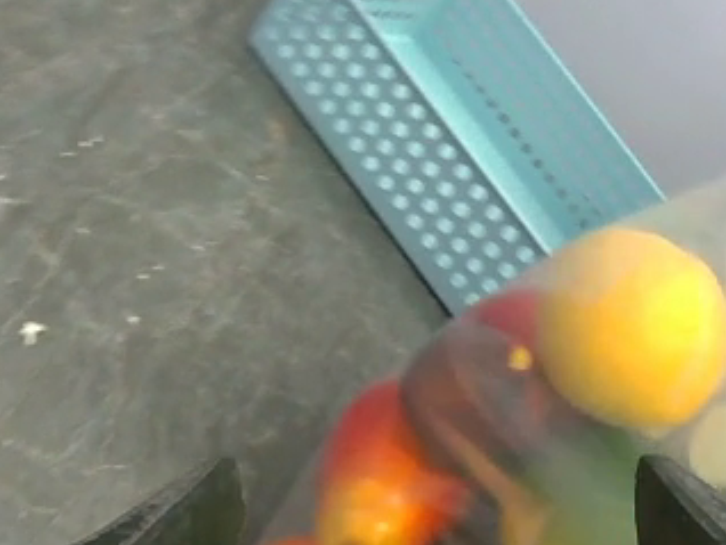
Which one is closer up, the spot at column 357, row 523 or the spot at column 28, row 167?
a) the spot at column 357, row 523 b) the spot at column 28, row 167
a)
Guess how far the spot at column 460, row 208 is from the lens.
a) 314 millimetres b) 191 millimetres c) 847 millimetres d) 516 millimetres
d)
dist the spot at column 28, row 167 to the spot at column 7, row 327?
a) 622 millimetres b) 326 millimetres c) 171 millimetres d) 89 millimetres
d)
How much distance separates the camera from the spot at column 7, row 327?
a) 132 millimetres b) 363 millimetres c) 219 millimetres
b)
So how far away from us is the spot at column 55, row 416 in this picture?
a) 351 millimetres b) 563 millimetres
a)
